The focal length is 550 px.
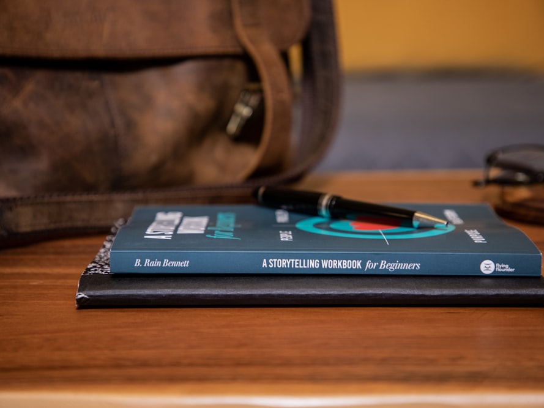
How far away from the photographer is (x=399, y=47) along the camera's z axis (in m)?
1.16

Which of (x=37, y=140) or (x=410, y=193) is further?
(x=410, y=193)

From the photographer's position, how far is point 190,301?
31cm

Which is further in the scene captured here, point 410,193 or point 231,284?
point 410,193

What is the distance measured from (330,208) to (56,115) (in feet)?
0.86

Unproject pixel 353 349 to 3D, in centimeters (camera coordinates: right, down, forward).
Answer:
(4, 7, 27)

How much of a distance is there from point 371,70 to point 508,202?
2.48ft

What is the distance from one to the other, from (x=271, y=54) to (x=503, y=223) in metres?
0.28

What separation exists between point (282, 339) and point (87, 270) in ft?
0.43

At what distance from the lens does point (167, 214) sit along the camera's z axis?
0.41 metres

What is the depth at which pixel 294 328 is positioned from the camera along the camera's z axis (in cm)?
29

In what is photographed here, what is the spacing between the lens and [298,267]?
1.04 ft

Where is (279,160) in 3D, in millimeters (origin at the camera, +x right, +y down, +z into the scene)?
(8, -45, 571)

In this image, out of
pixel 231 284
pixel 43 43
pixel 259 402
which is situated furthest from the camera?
pixel 43 43

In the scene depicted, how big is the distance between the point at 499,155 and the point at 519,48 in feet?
2.20

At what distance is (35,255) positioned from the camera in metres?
0.42

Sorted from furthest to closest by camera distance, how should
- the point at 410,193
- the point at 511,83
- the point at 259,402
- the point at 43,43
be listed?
the point at 511,83 → the point at 410,193 → the point at 43,43 → the point at 259,402

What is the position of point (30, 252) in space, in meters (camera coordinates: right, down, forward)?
(-0.19, 0.04, 0.43)

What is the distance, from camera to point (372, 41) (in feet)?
3.86

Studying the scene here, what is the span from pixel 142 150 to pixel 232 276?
0.24 metres

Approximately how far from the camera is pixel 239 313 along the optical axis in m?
0.31

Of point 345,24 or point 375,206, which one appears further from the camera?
point 345,24

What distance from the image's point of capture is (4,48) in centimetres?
46
